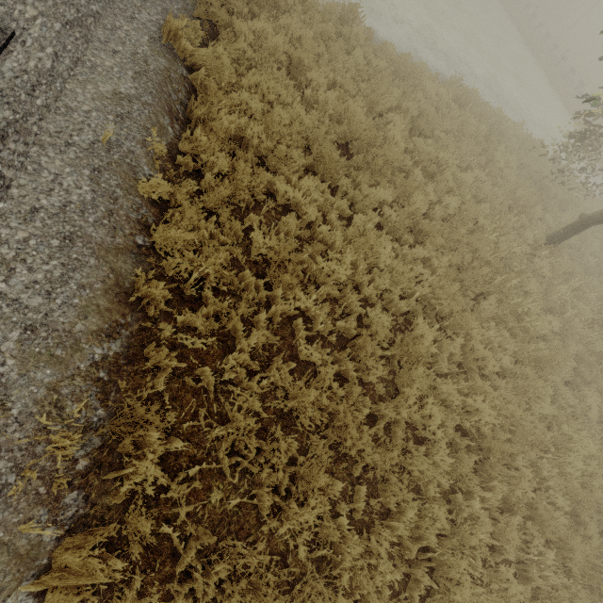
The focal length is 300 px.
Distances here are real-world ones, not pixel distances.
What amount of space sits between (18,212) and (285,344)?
3.33 metres

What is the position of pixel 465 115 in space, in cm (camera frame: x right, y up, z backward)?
(537, 608, -984)

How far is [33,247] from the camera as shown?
2.96 meters

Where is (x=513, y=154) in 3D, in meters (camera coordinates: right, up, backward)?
(8.03, 5.54, -11.39)

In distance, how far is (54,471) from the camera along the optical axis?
99.0 inches

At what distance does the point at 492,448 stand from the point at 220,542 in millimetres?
4369

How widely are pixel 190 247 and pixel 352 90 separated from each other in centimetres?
659

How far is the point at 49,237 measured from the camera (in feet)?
10.0

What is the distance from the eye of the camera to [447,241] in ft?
23.5

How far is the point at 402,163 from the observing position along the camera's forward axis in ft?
24.4

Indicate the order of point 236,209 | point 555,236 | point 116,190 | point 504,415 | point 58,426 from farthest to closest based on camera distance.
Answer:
point 555,236
point 504,415
point 236,209
point 116,190
point 58,426

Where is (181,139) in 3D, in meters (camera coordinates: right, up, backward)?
(-1.93, 2.60, -4.85)

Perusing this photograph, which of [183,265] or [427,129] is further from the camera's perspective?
[427,129]

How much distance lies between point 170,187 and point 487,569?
7.13 meters

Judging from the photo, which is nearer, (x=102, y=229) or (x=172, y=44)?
(x=102, y=229)

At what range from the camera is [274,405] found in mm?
3807

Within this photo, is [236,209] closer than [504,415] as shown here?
Yes

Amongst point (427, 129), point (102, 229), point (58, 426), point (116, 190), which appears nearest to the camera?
point (58, 426)

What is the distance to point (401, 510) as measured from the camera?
4094 mm

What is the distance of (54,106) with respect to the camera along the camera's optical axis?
11.9 ft

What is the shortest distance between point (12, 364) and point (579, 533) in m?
8.76

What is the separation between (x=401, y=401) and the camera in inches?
178

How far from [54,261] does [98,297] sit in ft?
1.70
